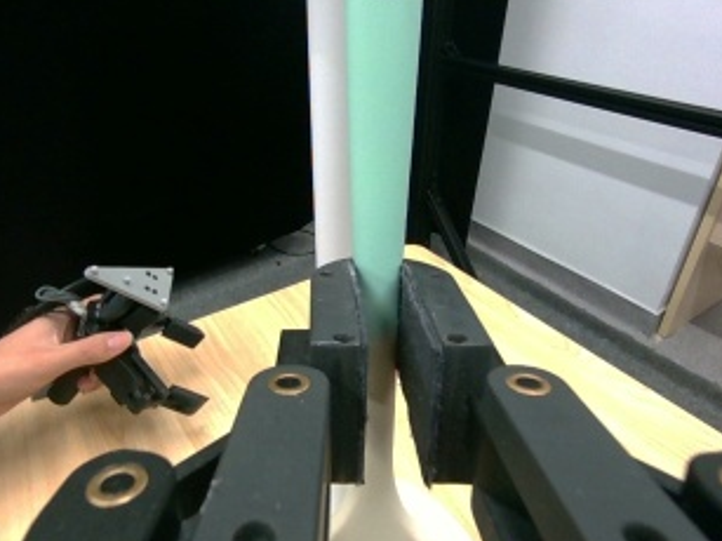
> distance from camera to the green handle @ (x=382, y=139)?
About 8.5 cm.
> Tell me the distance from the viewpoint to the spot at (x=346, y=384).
About 7.7 cm.
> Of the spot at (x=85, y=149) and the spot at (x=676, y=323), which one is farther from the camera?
The spot at (x=676, y=323).
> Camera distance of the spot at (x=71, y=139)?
About 126.0 cm.
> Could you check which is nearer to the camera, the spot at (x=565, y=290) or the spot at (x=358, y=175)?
The spot at (x=358, y=175).
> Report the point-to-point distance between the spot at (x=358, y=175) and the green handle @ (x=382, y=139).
About 0.8 cm.
